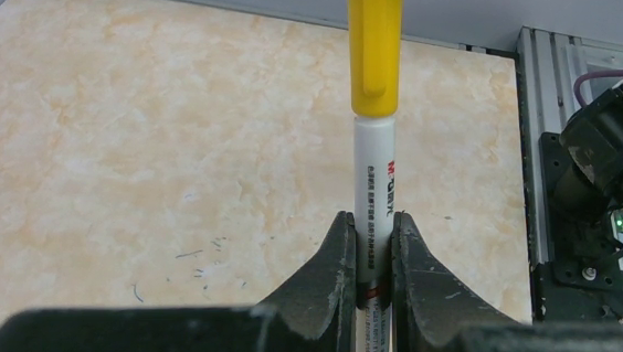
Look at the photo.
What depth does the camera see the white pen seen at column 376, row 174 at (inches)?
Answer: 4.5
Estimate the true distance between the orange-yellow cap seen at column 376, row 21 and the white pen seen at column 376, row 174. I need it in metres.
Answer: 0.037
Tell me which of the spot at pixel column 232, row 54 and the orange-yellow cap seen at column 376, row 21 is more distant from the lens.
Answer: spot at pixel column 232, row 54
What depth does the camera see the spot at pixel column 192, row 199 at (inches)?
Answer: 20.1
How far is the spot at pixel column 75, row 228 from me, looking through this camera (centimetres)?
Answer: 49.2
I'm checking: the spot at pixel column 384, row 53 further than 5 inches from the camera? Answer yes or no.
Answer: no
